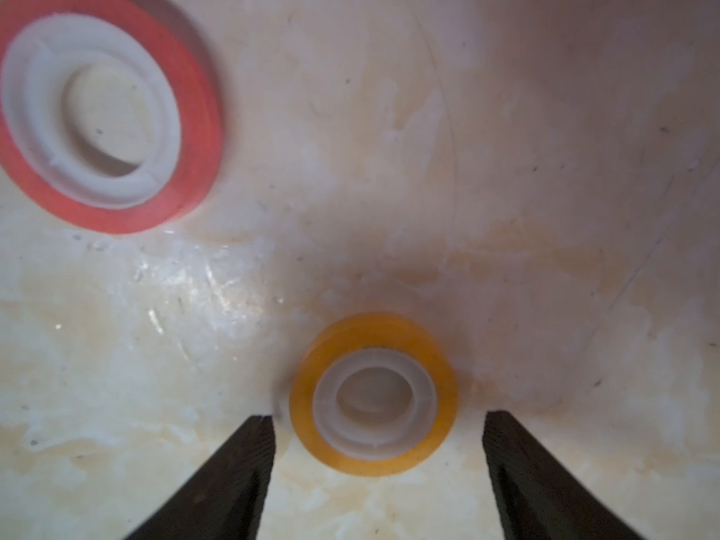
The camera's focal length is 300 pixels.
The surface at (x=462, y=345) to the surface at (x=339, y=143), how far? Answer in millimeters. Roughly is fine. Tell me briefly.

Estimated: 72 mm.

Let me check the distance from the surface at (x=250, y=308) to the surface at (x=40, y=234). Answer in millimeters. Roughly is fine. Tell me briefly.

Around 61 mm.

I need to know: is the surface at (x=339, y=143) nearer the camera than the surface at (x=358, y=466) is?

Yes

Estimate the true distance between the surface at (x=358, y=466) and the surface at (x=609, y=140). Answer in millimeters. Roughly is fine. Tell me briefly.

127 mm or so.

